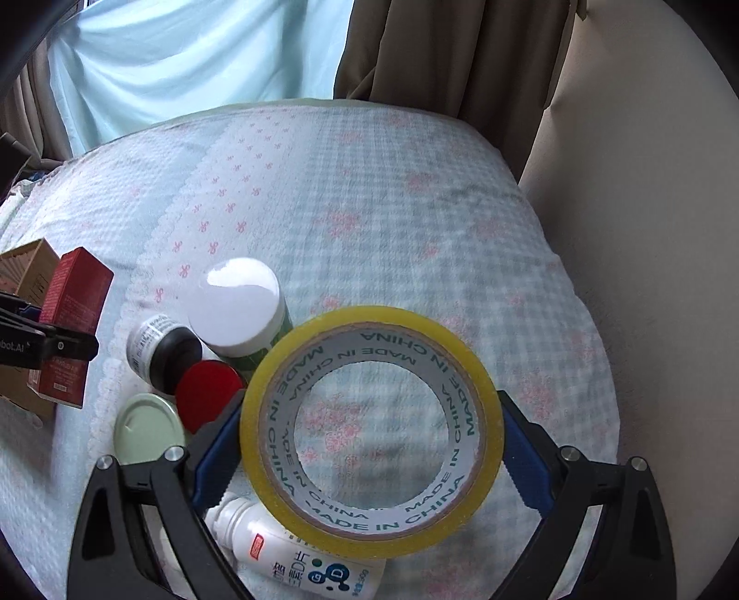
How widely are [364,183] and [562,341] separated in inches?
11.49

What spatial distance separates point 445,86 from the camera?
0.49 metres

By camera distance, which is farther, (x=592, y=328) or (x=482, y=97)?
(x=482, y=97)

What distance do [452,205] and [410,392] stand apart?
237 mm

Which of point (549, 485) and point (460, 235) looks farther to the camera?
point (460, 235)

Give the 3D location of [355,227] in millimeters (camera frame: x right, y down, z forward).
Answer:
(-15, -91, 283)

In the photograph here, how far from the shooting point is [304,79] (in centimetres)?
60.3

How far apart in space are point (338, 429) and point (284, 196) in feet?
0.85

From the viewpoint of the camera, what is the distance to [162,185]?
31.2cm

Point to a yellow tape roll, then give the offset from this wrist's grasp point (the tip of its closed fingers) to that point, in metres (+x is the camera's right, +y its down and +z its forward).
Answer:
[370,429], offset (-0.001, 0.044, 0.059)

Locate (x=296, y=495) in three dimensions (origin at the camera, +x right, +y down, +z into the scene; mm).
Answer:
(-26, 64, 84)

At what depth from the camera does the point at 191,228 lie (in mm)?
270

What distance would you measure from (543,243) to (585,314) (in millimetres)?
118

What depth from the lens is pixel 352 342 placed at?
0.11 m

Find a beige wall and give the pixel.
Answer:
(647, 231)

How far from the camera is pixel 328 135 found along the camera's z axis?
0.39 m

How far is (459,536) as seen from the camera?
0.482 feet

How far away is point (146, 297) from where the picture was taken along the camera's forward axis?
0.22 m
